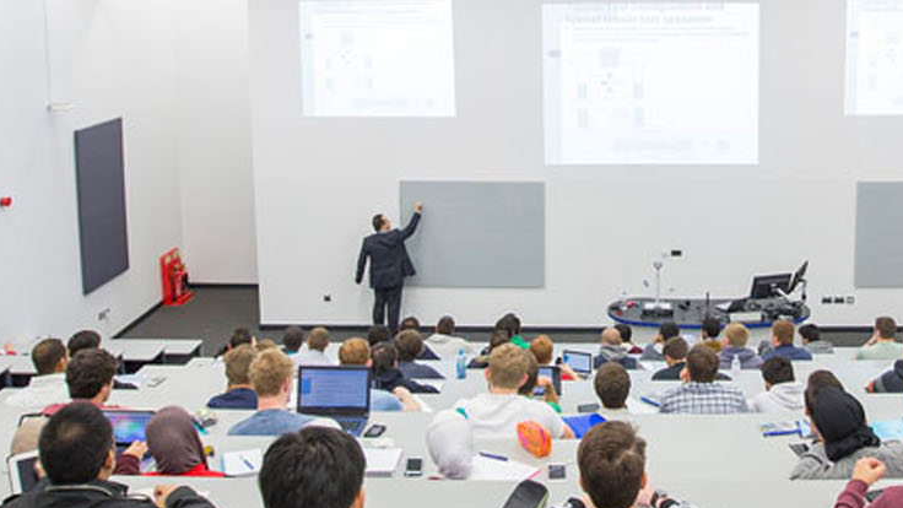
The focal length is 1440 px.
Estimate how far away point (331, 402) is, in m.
5.891
